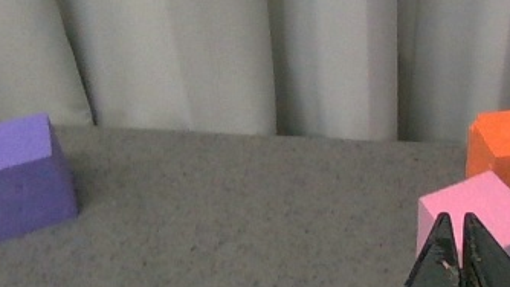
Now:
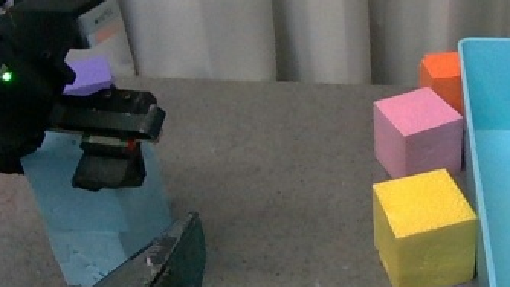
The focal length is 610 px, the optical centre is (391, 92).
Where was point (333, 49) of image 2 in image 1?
[351, 97]
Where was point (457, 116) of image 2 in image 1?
out of view
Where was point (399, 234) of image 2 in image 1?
out of view
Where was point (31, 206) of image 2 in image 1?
out of view
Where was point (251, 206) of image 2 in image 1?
out of view
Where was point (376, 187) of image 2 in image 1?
out of view
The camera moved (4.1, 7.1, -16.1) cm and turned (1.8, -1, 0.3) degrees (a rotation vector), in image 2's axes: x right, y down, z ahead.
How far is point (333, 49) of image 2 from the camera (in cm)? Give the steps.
Match in image 1: (351, 97)
Lens distortion: small
Without the rotation = (351, 97) rotated by (-1.8, 1, -0.3) degrees = (362, 116)
Disparity in y = 116 - 49 = 67 px
Pixels from centre = 116 - 92 = 24 px
Depth = (focal length * move down - pixels from centre * move ahead) / disparity = (610 * 7.1 - 24 * (-16.1)) / 67 = (4331 - (-386.4)) / 67 = 4717.4 / 67 = 70.4 cm
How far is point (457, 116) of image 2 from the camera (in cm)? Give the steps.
Match in image 1: out of view, so can't triangulate
Depth by eye ≈ 52.0 cm
